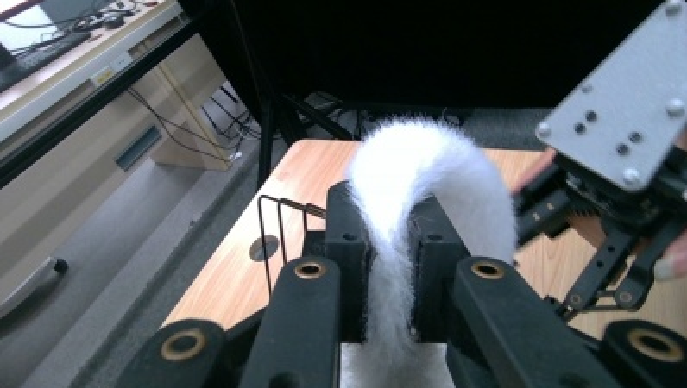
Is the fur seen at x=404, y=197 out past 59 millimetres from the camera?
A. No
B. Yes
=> B.
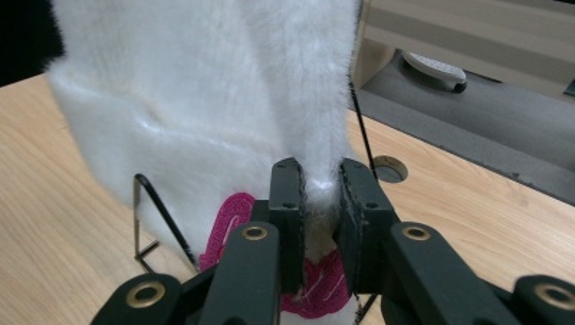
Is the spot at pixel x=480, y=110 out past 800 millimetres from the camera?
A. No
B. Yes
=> B.
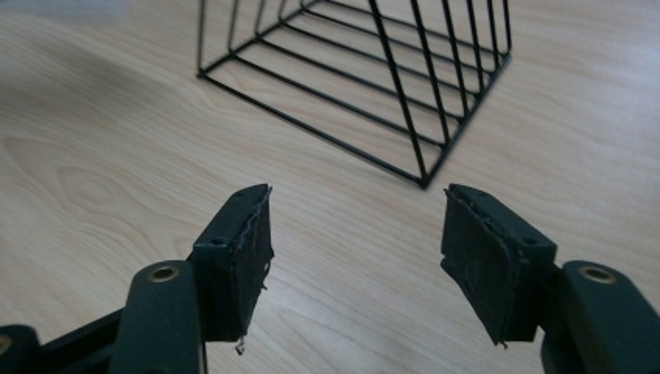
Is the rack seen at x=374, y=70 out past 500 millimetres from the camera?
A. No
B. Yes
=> A.
